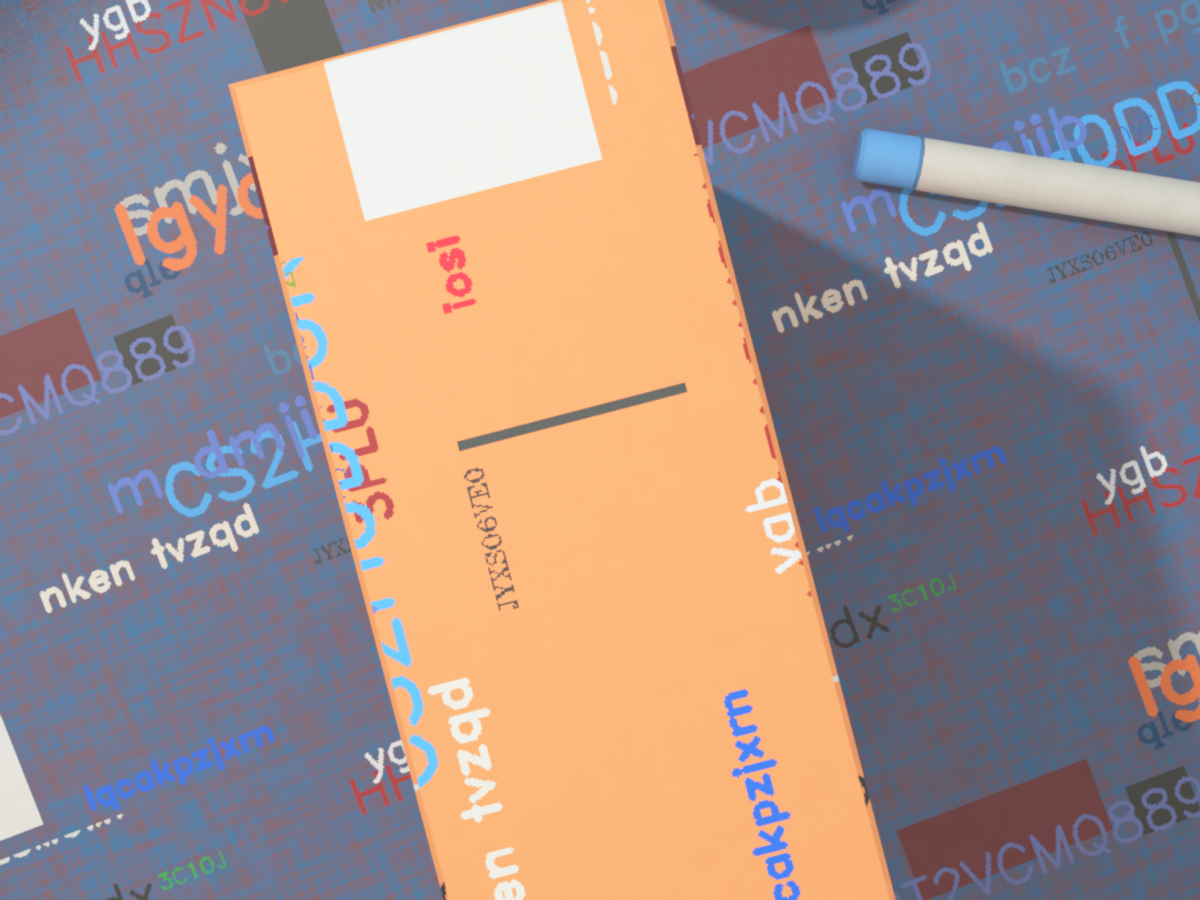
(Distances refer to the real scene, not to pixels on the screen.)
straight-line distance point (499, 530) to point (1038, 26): 267 millimeters
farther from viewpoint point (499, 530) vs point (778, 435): Point (778, 435)
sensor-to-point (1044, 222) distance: 515 millimeters
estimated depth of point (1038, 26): 513 millimeters
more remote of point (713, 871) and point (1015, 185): Point (1015, 185)
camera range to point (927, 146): 504 millimeters
